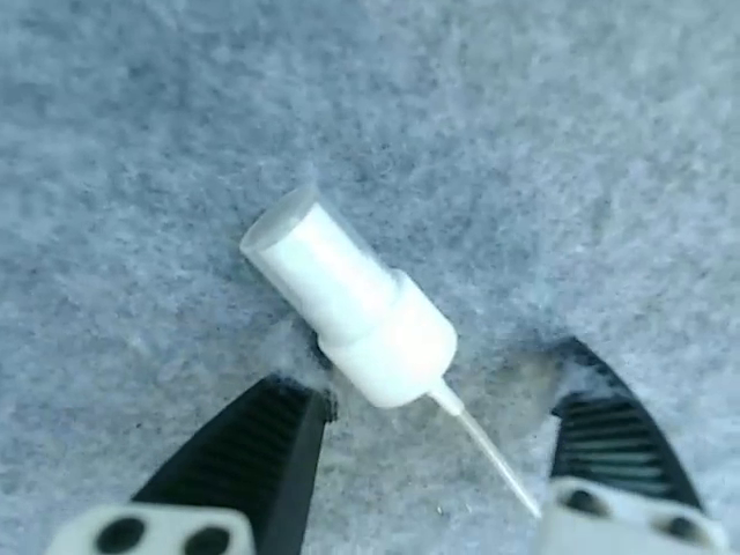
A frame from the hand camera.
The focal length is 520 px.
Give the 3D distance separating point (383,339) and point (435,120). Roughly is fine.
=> around 0.04 m
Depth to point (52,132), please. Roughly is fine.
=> around 0.09 m
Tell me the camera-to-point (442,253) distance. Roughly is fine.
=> around 0.11 m
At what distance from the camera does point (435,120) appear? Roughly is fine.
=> around 0.09 m
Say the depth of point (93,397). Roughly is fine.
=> around 0.13 m
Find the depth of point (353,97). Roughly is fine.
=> around 0.09 m
